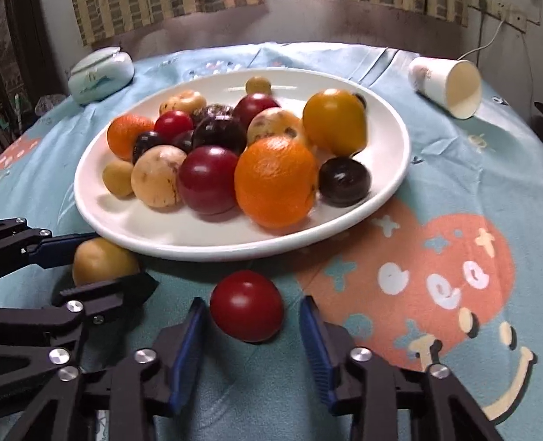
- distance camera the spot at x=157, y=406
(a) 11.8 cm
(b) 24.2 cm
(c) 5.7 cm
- (c) 5.7 cm
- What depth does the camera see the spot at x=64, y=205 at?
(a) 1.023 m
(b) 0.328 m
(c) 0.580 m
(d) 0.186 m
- (d) 0.186 m
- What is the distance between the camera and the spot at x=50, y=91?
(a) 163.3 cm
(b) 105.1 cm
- (b) 105.1 cm
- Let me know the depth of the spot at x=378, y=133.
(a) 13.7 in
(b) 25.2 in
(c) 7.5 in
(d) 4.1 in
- (c) 7.5 in
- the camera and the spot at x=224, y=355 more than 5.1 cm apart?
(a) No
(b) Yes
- (b) Yes
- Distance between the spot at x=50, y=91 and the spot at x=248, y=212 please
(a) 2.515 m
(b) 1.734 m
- (b) 1.734 m
